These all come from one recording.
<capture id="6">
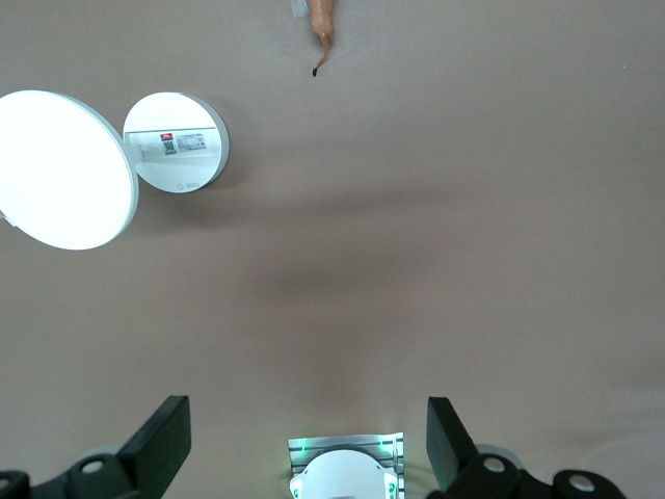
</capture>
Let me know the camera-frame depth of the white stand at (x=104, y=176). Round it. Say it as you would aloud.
twenty-nine centimetres
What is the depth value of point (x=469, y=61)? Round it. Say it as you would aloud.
forty-eight centimetres
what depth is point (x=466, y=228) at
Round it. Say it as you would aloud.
fifty-five centimetres
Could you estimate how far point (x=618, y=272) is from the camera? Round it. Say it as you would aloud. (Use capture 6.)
fifty-eight centimetres
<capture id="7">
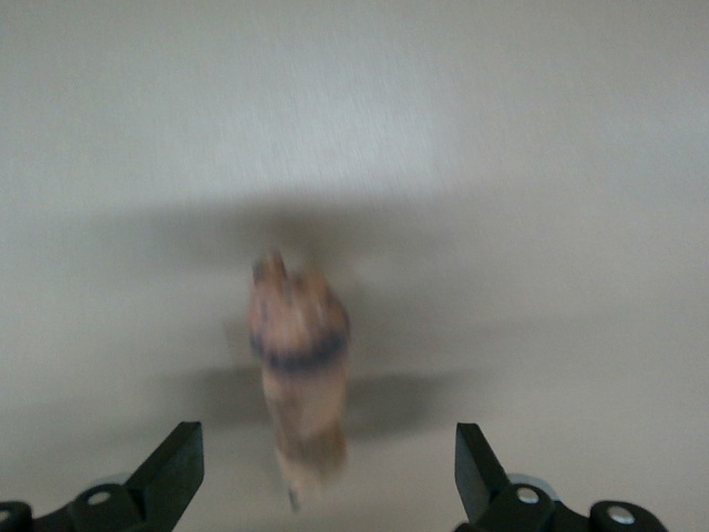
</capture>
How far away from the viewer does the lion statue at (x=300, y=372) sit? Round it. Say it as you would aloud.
fifteen centimetres
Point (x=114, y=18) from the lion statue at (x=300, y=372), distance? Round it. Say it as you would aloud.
fifteen centimetres
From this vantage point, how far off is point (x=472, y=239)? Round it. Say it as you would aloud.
twenty centimetres
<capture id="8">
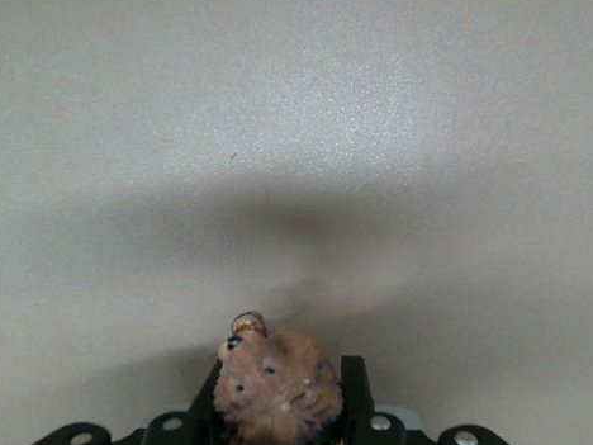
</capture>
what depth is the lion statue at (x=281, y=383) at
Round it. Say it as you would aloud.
thirteen centimetres
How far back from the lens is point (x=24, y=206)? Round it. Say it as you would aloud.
eighteen centimetres
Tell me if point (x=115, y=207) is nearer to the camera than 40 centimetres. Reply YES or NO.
YES
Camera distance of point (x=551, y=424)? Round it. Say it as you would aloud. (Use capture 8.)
eighteen centimetres
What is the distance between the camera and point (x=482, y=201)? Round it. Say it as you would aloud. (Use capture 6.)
fifty-four centimetres
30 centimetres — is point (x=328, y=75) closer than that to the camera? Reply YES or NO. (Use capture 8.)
YES
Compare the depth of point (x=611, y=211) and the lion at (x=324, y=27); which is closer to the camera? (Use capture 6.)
the lion at (x=324, y=27)
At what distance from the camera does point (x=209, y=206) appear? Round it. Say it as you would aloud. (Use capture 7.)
eighteen centimetres
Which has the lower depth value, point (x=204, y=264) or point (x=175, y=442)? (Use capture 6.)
point (x=175, y=442)
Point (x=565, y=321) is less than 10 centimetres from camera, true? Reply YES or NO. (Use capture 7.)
NO
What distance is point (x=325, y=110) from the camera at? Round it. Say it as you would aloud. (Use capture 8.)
seventeen centimetres
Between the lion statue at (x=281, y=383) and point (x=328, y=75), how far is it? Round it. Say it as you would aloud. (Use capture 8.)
ten centimetres
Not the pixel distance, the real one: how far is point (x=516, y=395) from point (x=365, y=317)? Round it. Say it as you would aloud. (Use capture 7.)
nine centimetres
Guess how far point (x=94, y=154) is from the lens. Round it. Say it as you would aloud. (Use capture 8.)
eighteen centimetres
